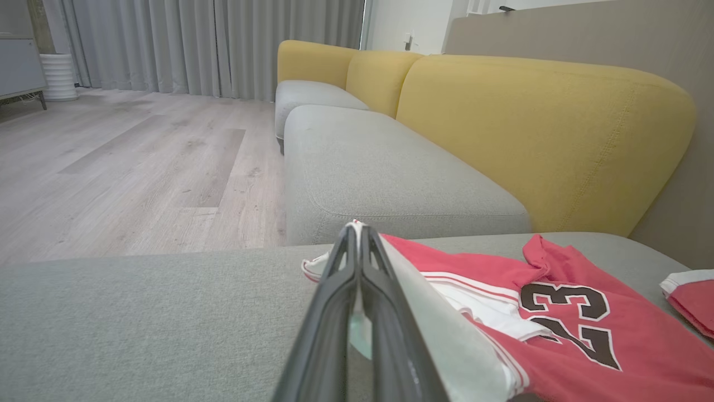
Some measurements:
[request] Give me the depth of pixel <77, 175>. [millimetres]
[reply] Approximately 1125 millimetres.
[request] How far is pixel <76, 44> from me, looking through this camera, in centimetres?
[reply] Estimated at 243.9 centimetres.
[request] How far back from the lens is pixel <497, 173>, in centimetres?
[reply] Pixel <497, 173> sits about 81.7 centimetres away.
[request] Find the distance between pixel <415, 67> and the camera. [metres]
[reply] Roughly 1.370 metres from the viewpoint.
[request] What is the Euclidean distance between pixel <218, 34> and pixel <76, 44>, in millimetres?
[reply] Estimated: 1332 millimetres.
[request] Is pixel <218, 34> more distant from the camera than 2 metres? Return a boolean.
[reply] true
